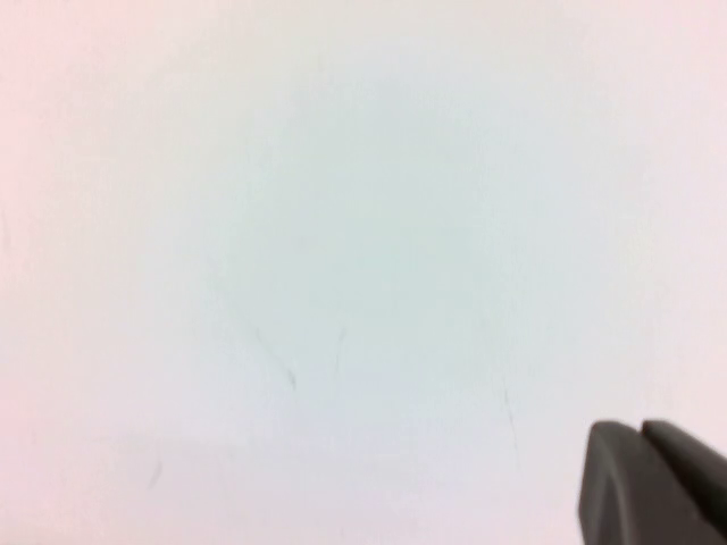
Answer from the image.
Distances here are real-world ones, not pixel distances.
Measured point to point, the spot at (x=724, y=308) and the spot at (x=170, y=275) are 0.328 meters apart.
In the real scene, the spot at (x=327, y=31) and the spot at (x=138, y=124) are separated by 0.131 meters, point to point.
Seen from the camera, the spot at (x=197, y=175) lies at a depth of 0.426 meters.
